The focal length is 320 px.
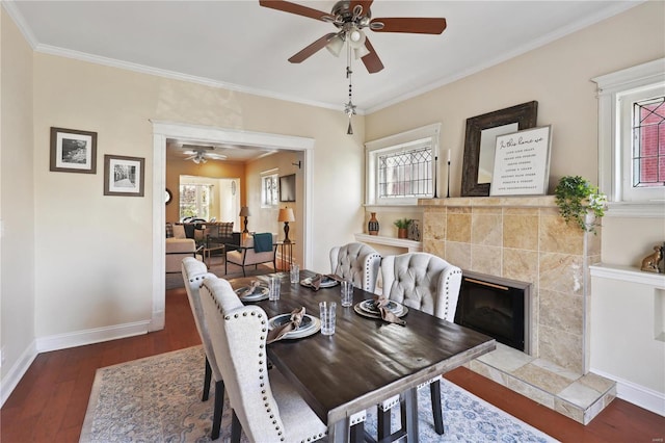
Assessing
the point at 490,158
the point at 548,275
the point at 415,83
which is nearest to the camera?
the point at 548,275

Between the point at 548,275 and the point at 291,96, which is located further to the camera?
the point at 291,96

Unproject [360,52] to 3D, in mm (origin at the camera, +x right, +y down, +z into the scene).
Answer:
(192, -1177, 2207)

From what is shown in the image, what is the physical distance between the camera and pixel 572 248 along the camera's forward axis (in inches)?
95.5

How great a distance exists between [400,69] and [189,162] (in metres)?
7.60

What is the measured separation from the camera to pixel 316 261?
178 inches

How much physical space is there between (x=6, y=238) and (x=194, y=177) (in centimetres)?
788

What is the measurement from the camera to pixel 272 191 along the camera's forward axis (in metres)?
8.06

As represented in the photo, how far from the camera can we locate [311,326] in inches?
61.0

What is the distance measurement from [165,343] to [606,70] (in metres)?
4.51

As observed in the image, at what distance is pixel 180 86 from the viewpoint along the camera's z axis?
3.53 metres

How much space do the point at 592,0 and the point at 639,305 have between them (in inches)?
85.4

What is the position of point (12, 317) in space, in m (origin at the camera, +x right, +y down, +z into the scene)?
(-2.44, 0.73, 2.41)

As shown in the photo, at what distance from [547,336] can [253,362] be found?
2.55m

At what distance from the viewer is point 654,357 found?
214 cm

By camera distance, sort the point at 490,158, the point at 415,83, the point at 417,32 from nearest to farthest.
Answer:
the point at 417,32 → the point at 490,158 → the point at 415,83

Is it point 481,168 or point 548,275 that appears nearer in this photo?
point 548,275

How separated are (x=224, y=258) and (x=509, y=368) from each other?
5.32 metres

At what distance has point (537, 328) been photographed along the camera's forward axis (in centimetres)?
264

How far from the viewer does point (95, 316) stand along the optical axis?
10.5ft

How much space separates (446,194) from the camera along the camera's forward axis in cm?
363

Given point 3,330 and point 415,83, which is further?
point 415,83

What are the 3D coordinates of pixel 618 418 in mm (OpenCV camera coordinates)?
(1852, 1274, 2049)
